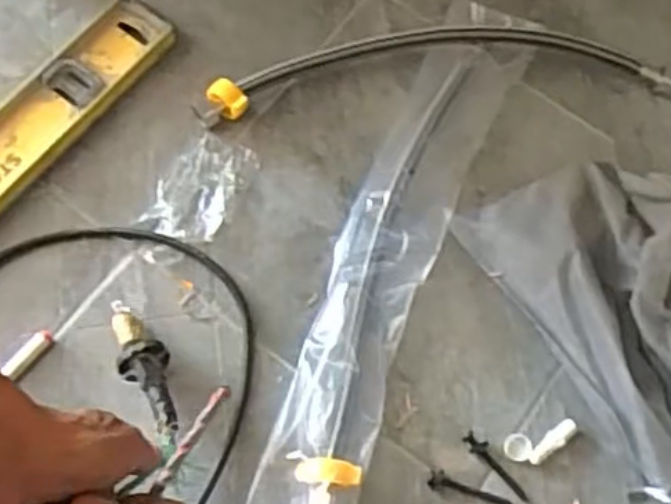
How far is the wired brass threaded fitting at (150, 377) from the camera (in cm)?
57.7
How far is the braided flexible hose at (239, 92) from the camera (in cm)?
68.8
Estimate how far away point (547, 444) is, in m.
0.604
